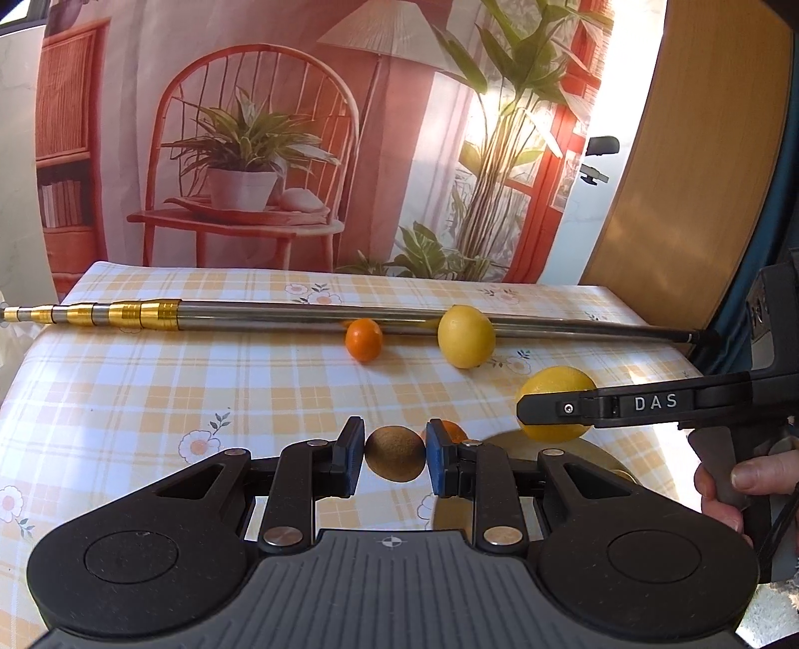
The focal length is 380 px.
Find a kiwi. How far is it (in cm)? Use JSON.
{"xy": [394, 459], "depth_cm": 13.1}
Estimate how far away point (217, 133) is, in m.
0.563
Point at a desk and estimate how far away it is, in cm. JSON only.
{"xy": [151, 380], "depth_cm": 26.5}
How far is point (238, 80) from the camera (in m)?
0.511
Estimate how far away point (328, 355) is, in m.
0.343
